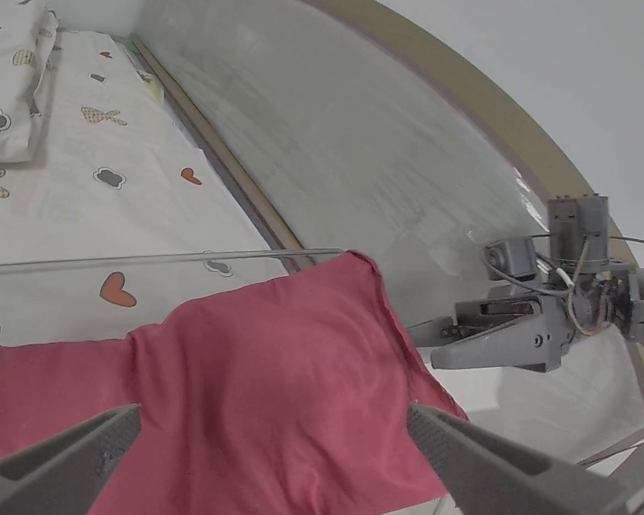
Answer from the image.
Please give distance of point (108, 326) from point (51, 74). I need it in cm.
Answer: 55.8 cm
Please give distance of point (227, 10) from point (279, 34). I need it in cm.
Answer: 17.5 cm
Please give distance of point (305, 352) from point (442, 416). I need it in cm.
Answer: 13.2 cm
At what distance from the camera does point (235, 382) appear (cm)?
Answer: 17.6 cm
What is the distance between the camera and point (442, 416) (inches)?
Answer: 3.2 in
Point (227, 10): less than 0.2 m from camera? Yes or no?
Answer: no
